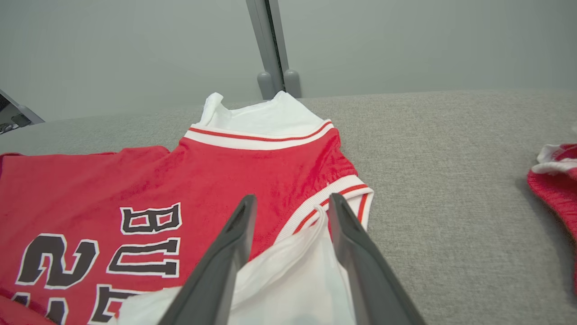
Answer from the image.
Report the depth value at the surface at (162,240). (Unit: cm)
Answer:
The camera is 17.6 centimeters from the surface at (162,240).
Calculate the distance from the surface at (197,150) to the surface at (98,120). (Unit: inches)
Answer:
They're about 10.0 inches apart.
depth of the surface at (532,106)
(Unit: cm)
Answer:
About 22.4 centimeters.
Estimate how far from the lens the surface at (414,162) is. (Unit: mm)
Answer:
I'd estimate 194 millimeters.
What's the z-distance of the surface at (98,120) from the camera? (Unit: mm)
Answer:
I'd say 356 millimeters.
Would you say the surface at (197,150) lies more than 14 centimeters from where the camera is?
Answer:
Yes
